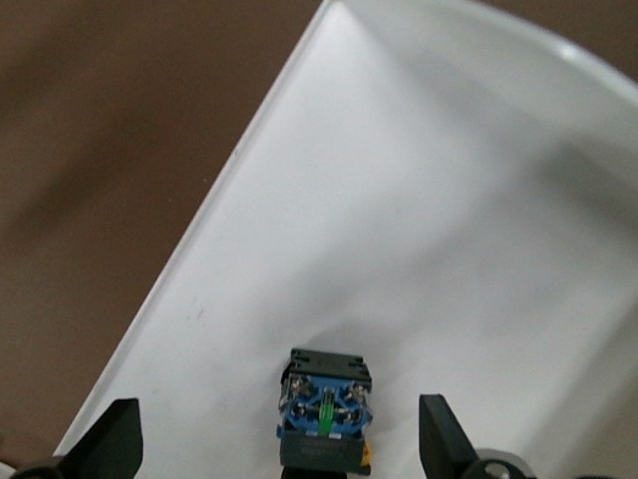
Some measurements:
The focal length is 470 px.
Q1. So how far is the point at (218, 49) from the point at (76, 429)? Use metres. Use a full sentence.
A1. The direct distance between the point at (218, 49) and the point at (76, 429) works out to 0.279 m.

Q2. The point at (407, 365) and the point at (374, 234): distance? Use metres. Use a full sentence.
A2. The vector from the point at (407, 365) to the point at (374, 234) has a length of 0.072 m.

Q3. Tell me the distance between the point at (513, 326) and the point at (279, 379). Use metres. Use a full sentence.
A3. Going straight from the point at (513, 326) to the point at (279, 379) covers 0.124 m.

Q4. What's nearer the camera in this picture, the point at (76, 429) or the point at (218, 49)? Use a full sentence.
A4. Of the point at (76, 429) and the point at (218, 49), the shallower in depth is the point at (76, 429).

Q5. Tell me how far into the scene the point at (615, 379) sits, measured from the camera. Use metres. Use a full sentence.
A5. The camera sees the point at (615, 379) at a depth of 0.232 m.

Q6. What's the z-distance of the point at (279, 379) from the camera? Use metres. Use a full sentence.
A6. The distance from the camera to the point at (279, 379) is 0.245 m.

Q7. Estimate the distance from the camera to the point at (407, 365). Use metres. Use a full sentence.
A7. The point at (407, 365) appears at a camera distance of 0.247 m.

